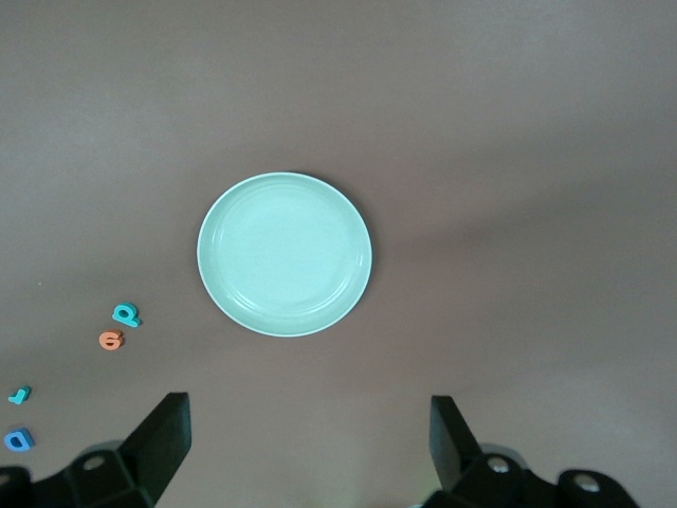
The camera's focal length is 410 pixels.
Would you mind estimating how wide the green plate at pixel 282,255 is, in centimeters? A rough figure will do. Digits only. 20
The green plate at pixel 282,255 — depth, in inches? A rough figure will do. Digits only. 19
